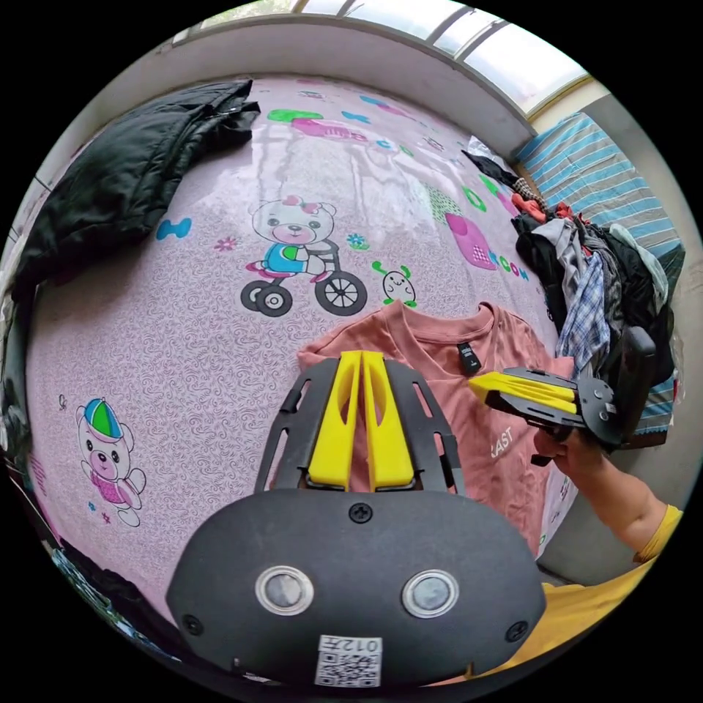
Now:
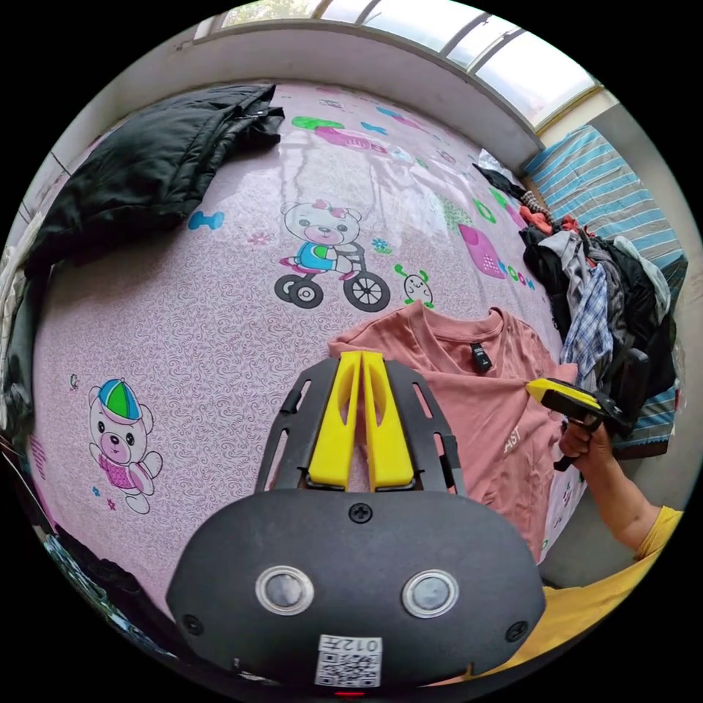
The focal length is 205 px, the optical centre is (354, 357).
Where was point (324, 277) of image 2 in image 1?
[293, 281]
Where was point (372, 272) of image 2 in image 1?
[347, 271]
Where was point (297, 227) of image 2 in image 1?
[265, 227]
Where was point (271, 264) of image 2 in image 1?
[237, 271]
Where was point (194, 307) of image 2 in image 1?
[162, 322]
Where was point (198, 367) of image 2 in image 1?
[169, 385]
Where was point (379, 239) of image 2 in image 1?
[356, 234]
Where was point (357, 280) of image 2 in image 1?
[330, 282]
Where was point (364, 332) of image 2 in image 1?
[336, 339]
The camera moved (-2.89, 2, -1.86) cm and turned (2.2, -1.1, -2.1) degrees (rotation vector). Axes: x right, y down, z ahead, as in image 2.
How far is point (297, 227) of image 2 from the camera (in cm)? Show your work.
In image 1: (265, 227)
Lens distortion: too large to triangulate
Depth ≈ 28.1 cm
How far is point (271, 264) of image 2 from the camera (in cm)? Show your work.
In image 1: (237, 271)
Lens distortion: too large to triangulate
Depth ≈ 25.6 cm
